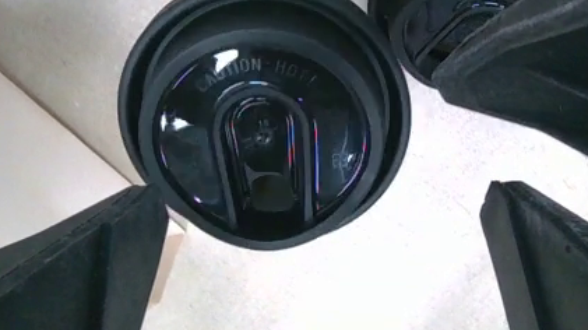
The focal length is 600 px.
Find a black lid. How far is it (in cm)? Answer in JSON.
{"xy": [266, 92], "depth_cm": 16.3}
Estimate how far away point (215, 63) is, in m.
0.161
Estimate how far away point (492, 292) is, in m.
0.348
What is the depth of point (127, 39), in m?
0.262
